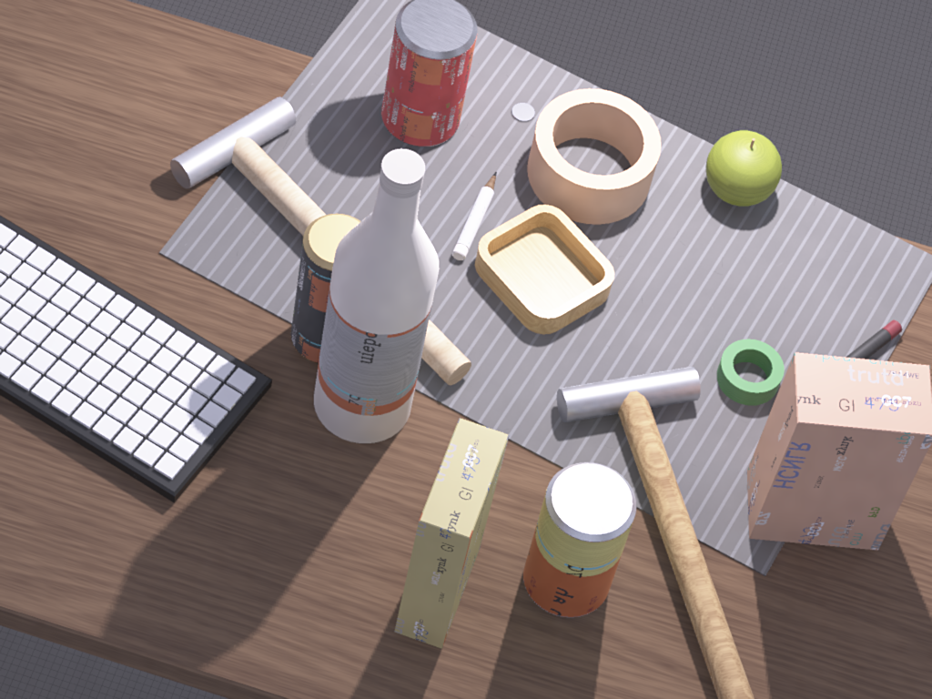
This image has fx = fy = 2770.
Give me the range from the camera to the marker at 474,219. Round it.
About 2.3 m

Camera-to-hammer at 667,503 range? Round it.
About 2.1 m

Determine the distance from the surface at 908,449 to the hammer at 667,503. Round it.
About 0.2 m

If I drew a straight line from the marker at 474,219 to the box at 839,450, how long would it be? Round it.
About 0.4 m

What's the range from the camera to the box at 839,450? Round it.
About 2.0 m

